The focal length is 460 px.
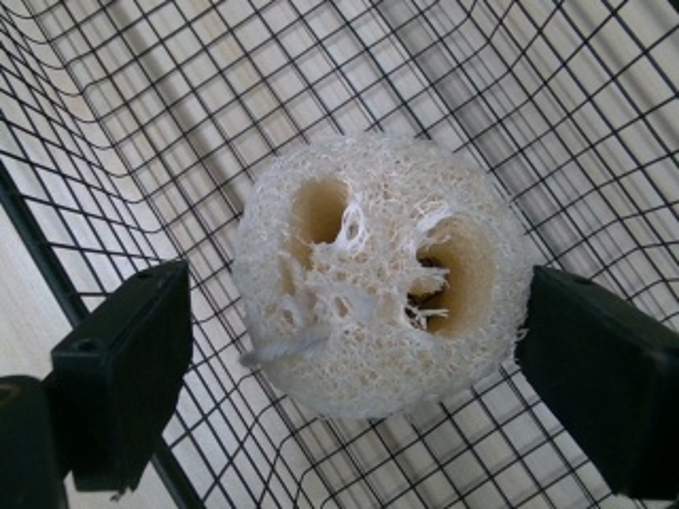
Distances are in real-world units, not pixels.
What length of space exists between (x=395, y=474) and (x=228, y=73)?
0.165 m

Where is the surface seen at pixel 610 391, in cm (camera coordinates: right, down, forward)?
(4.2, 2.1, 7.4)

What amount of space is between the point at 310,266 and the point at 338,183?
1.9 cm

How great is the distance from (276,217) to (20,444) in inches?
1.99

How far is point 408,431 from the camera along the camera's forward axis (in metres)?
0.170

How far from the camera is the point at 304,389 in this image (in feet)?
0.303

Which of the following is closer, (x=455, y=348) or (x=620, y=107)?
(x=455, y=348)

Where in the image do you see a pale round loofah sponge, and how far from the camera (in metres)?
[380, 276], 0.093 metres

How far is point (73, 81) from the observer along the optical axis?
17.9 cm

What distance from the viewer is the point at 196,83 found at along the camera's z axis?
179 mm

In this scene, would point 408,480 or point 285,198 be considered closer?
point 285,198

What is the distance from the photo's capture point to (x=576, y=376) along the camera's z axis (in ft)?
0.269

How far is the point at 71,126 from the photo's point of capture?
17.8cm

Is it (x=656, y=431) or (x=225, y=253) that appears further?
(x=225, y=253)

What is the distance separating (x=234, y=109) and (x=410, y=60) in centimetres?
7.0

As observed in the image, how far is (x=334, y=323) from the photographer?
9.1 centimetres

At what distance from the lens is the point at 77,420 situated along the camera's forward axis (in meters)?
0.062

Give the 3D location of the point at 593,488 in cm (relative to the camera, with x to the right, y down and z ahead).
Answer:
(8.9, 8.3, 16.8)
